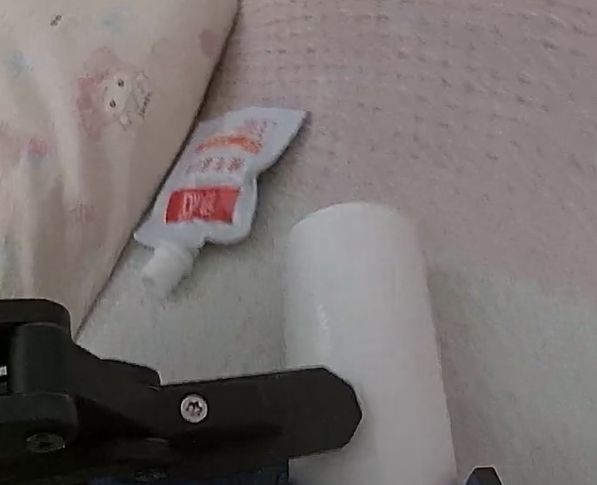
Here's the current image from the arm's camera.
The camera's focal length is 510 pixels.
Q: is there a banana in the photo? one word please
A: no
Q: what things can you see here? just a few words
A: squeeze tube, white cylinder, patterned fabric item, black gripper
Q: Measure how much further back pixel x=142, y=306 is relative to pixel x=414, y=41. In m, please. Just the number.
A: 0.054
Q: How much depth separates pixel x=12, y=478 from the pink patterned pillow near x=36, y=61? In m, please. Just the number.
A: 0.164
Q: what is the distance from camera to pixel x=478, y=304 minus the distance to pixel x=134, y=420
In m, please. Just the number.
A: 0.093
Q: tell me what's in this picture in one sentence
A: a black gripper is next to a plain white cylinder on a pale fabric surface, with a white and red squeeze tube lying beside a soft cartoon-print item.
